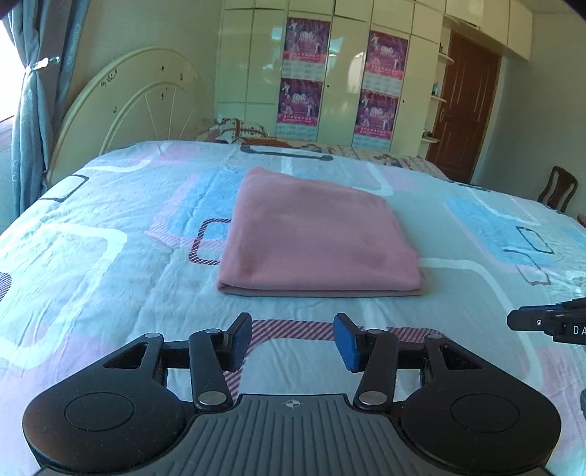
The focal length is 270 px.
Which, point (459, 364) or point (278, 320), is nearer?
point (459, 364)

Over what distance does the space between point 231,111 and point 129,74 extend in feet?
5.11

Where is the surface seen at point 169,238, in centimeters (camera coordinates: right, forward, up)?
(-17.0, 34.3, 2.2)

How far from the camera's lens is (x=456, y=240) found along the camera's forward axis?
1.427 feet

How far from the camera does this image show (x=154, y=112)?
108.5cm

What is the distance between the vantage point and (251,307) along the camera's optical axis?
0.886ft

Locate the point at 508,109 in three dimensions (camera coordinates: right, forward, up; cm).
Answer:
(263.9, 226.0, 179.6)

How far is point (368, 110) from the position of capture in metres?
2.26

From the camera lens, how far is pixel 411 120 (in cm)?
230.9

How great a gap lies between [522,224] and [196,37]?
2.12m

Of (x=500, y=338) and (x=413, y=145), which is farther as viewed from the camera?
(x=413, y=145)

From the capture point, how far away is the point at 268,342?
9.36 inches

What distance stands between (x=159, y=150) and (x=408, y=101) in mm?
2460

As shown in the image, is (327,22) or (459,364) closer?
(459,364)

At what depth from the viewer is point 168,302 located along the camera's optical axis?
0.845 ft

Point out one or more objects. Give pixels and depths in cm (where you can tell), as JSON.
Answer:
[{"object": "curtain", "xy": [33, 110]}, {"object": "brown door", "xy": [465, 110], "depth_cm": 255.9}, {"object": "rounded white headboard", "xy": [128, 106], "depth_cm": 85.9}, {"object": "chair", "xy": [556, 190]}, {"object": "patterned bedspread", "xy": [110, 234], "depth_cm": 32.6}, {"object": "pink garment", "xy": [314, 234], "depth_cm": 33.5}]

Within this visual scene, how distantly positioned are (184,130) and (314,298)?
64.55 inches

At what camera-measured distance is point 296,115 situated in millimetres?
2281
